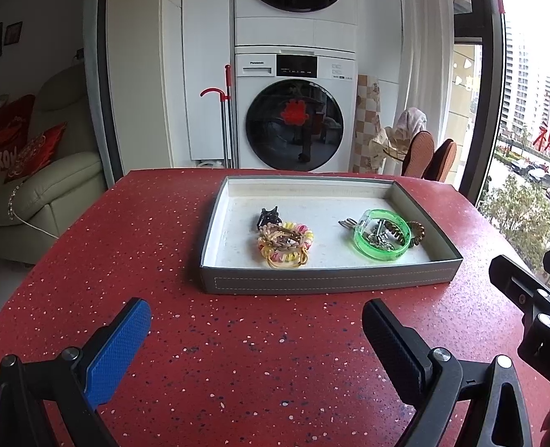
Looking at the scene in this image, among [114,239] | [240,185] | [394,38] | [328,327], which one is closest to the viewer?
[328,327]

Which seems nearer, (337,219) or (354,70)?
(337,219)

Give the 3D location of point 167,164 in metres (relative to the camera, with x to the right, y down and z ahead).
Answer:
(-0.463, -0.259, 1.024)

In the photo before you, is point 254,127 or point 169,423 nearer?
point 169,423

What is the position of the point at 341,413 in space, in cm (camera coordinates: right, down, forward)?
(5.1, 13.7, 14.3)

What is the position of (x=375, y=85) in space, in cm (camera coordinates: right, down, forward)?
(55.3, -74.0, 115.7)

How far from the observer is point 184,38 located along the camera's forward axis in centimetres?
95.9

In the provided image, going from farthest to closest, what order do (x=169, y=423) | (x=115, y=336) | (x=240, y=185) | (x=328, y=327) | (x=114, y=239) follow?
(x=240, y=185)
(x=114, y=239)
(x=328, y=327)
(x=169, y=423)
(x=115, y=336)

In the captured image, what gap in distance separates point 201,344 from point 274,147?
3.897 feet

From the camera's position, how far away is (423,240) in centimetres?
31.6

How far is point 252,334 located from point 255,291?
0.148 ft

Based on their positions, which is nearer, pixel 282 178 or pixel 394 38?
pixel 282 178

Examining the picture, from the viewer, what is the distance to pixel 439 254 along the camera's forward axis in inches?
11.06

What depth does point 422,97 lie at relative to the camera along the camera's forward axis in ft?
3.188

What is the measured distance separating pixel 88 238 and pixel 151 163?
2.669ft

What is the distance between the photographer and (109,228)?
328mm

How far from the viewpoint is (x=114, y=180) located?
3.426 feet

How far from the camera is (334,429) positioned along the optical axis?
5.23 inches

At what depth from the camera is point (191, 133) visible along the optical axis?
124.5 cm

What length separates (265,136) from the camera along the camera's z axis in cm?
123.9

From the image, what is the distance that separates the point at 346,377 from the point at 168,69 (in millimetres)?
1139

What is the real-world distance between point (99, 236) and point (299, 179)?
32.1cm

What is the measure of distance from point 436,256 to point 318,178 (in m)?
0.220
